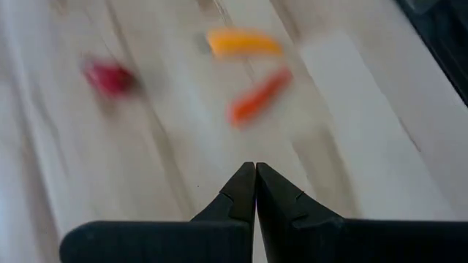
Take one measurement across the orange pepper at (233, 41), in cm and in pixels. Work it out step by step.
Actual span: about 5.2 cm
Edges: (208, 43), (274, 40)
Apparent span = sqrt((274 - 208)^2 + (43 - 40)^2) = 66 px
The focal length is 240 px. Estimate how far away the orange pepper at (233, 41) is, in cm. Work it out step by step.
Distance from the camera = focal length * actual span / apparent span = 240 * 5.2 / 66 = 18.9 cm
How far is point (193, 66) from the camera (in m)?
0.190
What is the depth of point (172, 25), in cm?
19.9
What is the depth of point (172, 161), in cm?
17.6
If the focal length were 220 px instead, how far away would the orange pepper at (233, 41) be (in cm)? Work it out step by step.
Distance from the camera = focal length * actual span / apparent span = 220 * 5.2 / 66 = 17.3 cm
